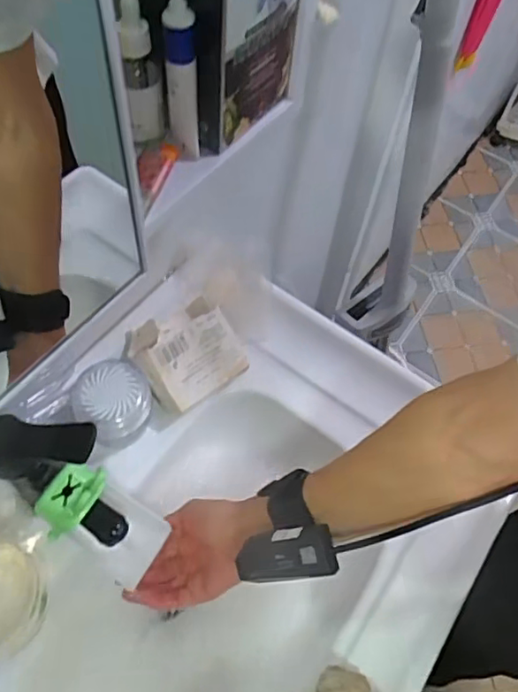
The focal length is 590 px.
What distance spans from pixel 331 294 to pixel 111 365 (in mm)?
884

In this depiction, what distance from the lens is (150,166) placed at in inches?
14.98

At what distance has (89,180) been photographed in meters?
0.704

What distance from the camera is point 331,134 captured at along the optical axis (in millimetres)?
903

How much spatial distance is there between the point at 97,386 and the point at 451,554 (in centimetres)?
34.7

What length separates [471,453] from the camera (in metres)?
0.368

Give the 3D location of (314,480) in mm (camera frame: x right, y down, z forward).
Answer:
(43, 103, 460)

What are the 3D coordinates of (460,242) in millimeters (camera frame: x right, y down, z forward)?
(609, -311, 1739)

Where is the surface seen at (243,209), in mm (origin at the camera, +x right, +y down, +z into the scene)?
(-27, -236, 998)

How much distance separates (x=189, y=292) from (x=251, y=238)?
1.586 feet

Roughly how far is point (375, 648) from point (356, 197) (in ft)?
2.717

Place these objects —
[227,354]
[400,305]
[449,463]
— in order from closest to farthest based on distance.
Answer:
[449,463], [227,354], [400,305]

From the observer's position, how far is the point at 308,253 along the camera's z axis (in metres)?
1.212

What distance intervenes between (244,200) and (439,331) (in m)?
0.788

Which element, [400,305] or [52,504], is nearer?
[52,504]

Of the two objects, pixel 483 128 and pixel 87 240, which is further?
pixel 483 128

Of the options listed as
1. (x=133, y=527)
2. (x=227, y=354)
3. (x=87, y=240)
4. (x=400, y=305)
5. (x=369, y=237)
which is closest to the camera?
(x=133, y=527)

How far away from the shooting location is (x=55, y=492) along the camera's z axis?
0.454 m

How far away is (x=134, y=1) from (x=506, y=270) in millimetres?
1579

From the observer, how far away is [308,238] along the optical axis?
1.171 meters

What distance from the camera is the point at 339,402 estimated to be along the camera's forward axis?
601 mm

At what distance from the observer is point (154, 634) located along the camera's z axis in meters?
0.565

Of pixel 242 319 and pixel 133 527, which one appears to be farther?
pixel 242 319
